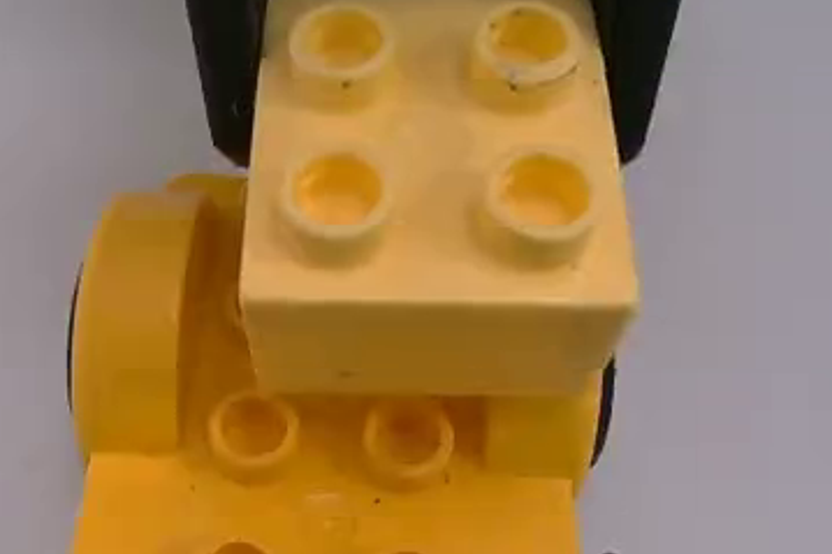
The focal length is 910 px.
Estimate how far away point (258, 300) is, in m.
0.072
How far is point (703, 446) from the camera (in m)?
0.120
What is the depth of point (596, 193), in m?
0.072
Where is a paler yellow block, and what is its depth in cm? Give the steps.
Pixel: (439, 249)
Edge pixels: (249, 188), (619, 188)
Span in the image = 619 - 249 = 370 px
Real span ≈ 3.1 cm
Depth = focal length · real span / span in the image = 910 · 3.1 / 370 = 7.6 cm
